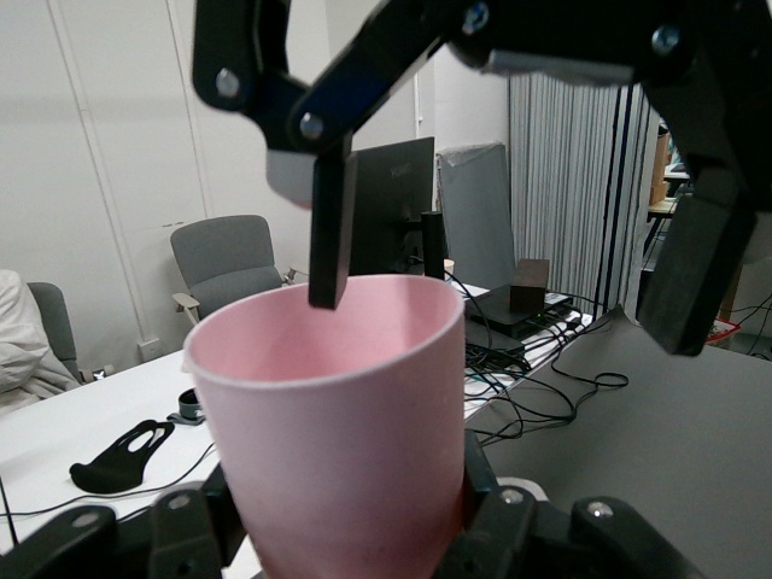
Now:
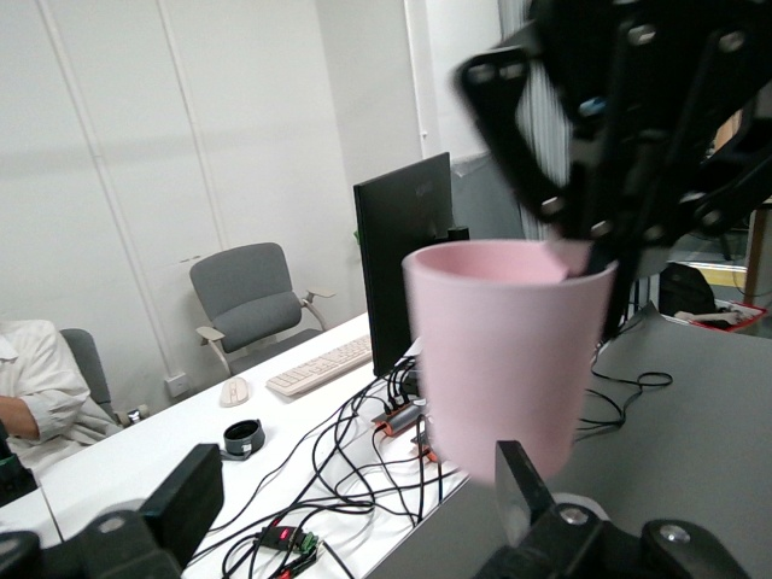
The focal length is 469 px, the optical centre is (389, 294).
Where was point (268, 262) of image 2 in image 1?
[252, 234]
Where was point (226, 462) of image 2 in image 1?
[178, 425]
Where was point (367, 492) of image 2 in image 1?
hidden
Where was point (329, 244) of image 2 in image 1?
hidden
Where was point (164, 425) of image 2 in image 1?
[121, 385]
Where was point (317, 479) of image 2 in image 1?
hidden
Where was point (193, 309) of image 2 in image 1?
[172, 275]
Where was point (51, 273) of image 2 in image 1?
[26, 225]
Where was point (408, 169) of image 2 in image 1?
[384, 148]
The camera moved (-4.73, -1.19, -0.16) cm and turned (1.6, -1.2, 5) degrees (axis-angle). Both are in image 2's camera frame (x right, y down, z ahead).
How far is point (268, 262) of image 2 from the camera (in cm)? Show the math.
Same point in image 1: (252, 234)
Lens distortion: small
Without the rotation = (252, 234) rotated by (-1.6, 1.2, -5) degrees = (259, 259)
Disparity in x = 259 - 268 = -9 px, too small to triangulate
Depth by eye ≈ 223.1 cm
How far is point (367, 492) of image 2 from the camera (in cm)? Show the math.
Same point in image 1: hidden, so can't triangulate
Depth by eye ≈ 73.5 cm
